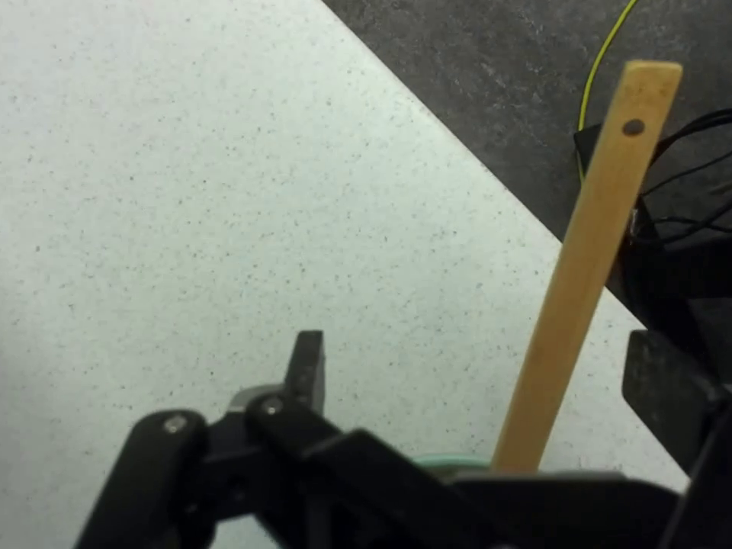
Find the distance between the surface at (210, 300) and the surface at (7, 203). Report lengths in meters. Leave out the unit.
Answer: 0.141
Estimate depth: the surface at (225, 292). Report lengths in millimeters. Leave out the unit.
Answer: 311
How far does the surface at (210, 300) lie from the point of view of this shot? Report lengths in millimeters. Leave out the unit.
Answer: 312
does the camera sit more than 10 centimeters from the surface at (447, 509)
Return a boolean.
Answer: False
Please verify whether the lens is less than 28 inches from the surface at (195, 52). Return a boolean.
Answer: True
